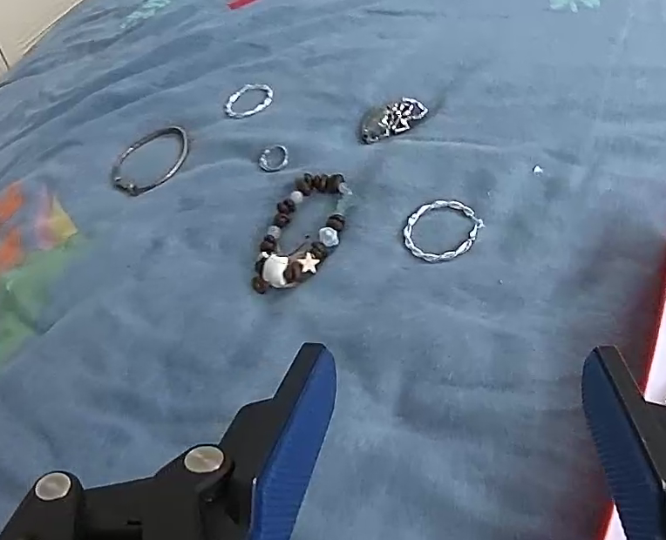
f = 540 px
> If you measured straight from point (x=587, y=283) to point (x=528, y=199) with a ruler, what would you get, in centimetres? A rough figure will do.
6 centimetres
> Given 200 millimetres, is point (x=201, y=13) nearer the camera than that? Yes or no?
no
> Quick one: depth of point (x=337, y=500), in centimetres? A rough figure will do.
22 centimetres
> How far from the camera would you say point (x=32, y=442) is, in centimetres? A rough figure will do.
28 centimetres
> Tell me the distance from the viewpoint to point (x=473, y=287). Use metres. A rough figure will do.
0.25 metres
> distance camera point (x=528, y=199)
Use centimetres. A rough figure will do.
27 centimetres
